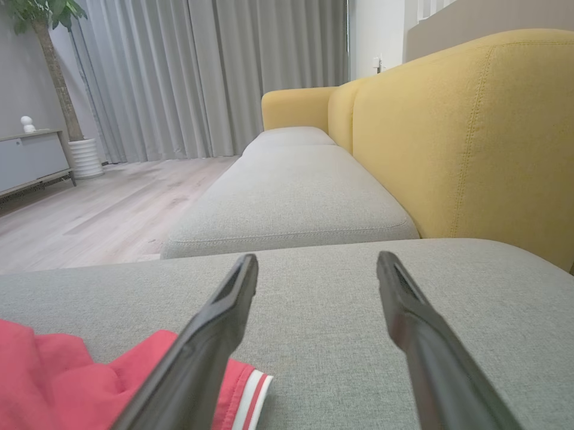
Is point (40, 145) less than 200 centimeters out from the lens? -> no
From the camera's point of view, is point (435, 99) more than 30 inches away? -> no
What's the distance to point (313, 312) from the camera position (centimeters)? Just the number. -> 28.4
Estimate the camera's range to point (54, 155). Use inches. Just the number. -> 105.1
